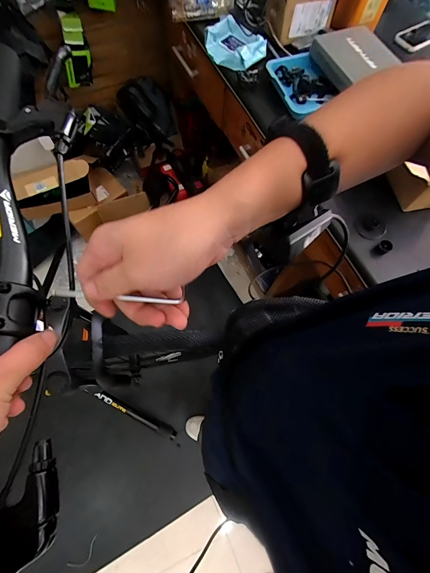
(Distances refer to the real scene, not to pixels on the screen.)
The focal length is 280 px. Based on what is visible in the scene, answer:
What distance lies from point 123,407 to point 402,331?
126.6cm

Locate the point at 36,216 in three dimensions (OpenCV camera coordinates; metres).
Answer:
(-0.939, -0.369, 1.451)

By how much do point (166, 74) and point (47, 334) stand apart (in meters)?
1.533

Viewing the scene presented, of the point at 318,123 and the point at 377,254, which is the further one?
the point at 377,254

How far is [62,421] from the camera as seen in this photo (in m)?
1.159

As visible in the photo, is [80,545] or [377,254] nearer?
[377,254]

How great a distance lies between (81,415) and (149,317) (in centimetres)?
121.8

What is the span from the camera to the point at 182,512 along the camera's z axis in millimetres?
1225

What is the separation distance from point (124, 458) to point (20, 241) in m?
1.310

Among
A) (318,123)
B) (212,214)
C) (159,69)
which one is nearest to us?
(212,214)

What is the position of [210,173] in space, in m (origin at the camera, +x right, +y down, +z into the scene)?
(-0.023, -0.536, 1.337)

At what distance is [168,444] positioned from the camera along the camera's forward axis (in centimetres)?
126.1

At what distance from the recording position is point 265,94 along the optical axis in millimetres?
813

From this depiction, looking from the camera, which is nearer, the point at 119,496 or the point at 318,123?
the point at 318,123

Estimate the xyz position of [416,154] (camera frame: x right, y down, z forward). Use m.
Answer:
(0.180, -0.118, 0.256)

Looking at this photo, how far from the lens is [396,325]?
209 mm

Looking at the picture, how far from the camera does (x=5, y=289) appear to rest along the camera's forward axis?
0.670 feet

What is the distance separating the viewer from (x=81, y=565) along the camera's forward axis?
1.103m

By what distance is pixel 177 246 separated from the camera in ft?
0.583

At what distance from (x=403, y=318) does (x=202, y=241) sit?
16.1 cm

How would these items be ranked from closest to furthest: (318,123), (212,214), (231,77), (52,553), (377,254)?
(212,214) → (318,123) → (377,254) → (231,77) → (52,553)

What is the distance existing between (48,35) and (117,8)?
287 mm

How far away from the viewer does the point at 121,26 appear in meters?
1.150
